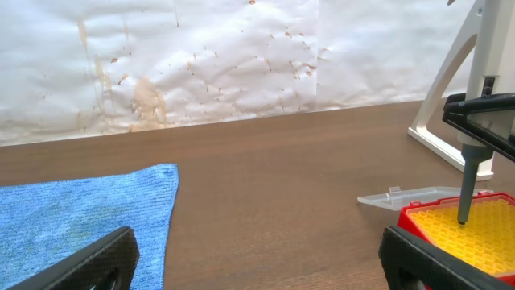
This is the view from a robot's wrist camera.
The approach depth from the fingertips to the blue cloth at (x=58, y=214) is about 19 cm.
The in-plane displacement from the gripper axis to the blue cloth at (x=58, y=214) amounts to 28 cm to the left and 17 cm down.
